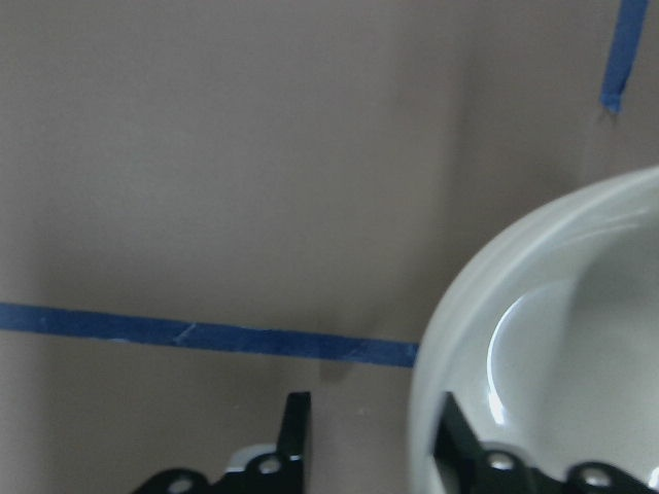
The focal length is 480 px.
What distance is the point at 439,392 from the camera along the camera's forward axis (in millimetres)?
176

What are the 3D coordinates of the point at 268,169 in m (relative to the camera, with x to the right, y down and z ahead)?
(-0.024, -0.026, 0.165)

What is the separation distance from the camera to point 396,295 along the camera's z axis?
180 mm

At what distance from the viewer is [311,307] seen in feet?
0.58

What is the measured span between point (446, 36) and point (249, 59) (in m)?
0.07

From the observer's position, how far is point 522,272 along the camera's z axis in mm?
174

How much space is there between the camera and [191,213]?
0.548 feet

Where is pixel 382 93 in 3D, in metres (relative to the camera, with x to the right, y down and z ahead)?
(0.015, -0.051, 0.162)

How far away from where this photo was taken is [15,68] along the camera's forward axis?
0.15 m

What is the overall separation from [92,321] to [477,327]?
0.14m

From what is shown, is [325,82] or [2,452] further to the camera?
[2,452]

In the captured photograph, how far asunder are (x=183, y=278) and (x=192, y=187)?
0.03m

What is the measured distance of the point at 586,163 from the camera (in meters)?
0.17

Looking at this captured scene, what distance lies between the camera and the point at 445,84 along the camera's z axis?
0.16 m

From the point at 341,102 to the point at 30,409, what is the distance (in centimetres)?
16.0

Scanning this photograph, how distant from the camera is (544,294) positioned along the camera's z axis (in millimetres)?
179

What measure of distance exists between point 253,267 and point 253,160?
3.8 centimetres

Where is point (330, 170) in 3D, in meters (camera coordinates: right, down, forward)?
(-0.003, -0.026, 0.167)

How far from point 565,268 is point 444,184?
55mm

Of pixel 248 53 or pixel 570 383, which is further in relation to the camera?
pixel 570 383

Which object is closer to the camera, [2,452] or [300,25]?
[300,25]
